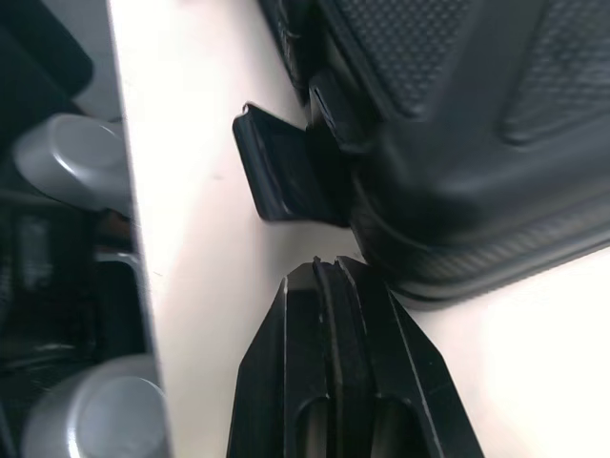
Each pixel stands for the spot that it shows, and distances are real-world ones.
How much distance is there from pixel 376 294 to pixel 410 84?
0.124ft

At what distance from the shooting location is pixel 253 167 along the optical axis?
0.271 feet

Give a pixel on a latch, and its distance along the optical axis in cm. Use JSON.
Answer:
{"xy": [281, 176], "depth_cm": 8.3}

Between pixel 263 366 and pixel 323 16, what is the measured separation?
2.63 inches

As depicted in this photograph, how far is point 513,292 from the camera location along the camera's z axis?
0.091 meters

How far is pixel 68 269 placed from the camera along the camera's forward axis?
294mm

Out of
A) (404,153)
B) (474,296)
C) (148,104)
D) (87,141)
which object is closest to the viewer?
(404,153)

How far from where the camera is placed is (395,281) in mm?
79

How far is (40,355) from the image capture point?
255 mm

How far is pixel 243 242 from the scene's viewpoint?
123mm

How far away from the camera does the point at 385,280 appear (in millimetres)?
79

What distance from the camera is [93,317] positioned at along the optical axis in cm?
30.0

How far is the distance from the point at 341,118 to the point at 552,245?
4.7 cm

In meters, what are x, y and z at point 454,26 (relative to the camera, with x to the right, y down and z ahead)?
(0.026, -0.035, 0.064)

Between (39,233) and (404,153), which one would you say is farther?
(39,233)

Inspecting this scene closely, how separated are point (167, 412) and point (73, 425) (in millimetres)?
175

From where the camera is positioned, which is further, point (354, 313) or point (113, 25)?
point (113, 25)

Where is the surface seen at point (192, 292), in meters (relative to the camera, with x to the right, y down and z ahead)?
(-0.036, 0.020, 0.121)
